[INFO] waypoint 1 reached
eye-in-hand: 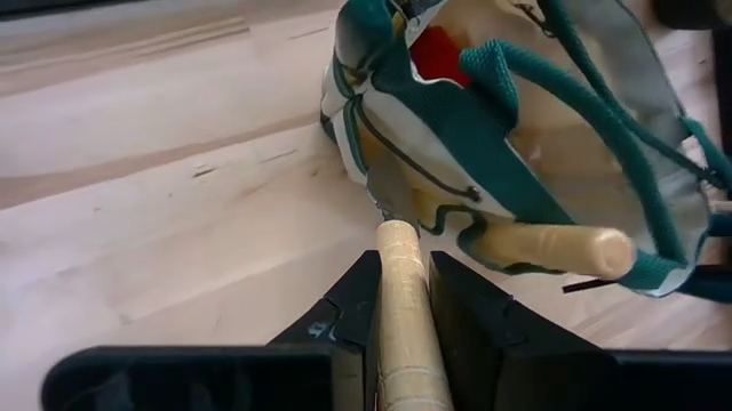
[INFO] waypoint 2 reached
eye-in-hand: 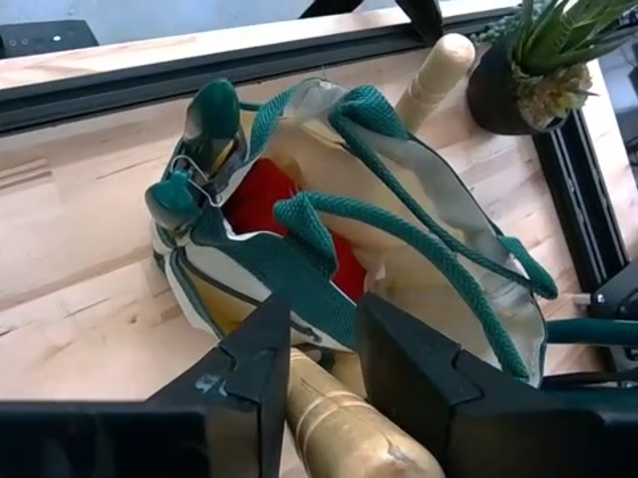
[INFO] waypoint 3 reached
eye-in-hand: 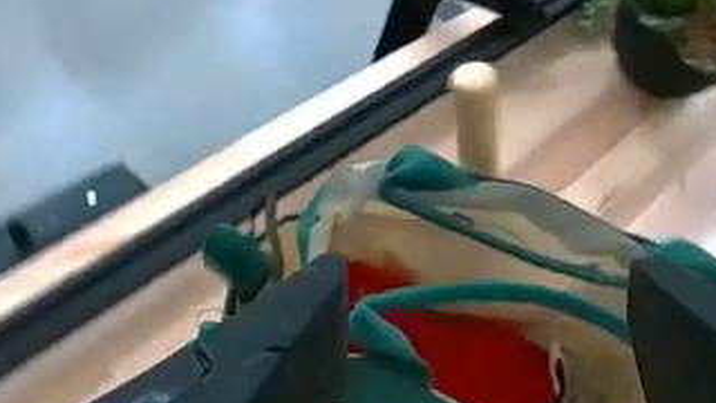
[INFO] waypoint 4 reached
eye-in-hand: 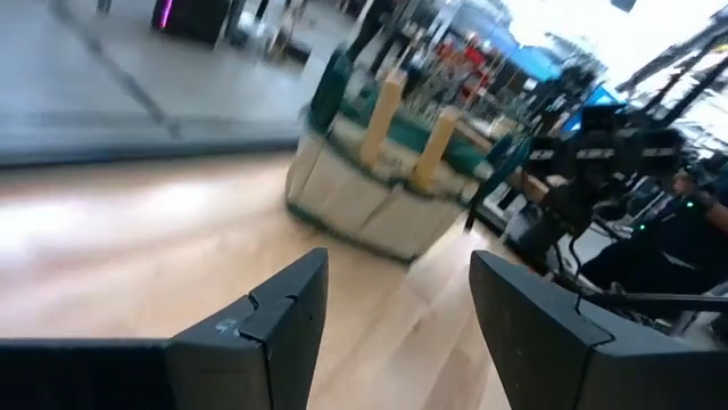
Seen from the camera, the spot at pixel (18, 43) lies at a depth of 72.2 inches.
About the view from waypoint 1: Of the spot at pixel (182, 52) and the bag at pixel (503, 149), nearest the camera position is the bag at pixel (503, 149).
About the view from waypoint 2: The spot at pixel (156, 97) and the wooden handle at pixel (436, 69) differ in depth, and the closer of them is the wooden handle at pixel (436, 69).
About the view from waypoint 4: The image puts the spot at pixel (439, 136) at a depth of 13.7 inches.
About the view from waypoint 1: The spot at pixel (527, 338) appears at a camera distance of 2.3 inches.
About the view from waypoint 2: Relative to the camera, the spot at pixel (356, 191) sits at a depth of 7.7 inches.
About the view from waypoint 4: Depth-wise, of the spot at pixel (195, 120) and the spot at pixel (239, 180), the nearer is the spot at pixel (239, 180).
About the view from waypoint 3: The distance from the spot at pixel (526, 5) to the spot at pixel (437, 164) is 9.9 inches.
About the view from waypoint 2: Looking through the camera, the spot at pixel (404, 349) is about 2.9 inches away.
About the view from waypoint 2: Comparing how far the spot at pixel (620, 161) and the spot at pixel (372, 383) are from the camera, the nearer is the spot at pixel (372, 383).
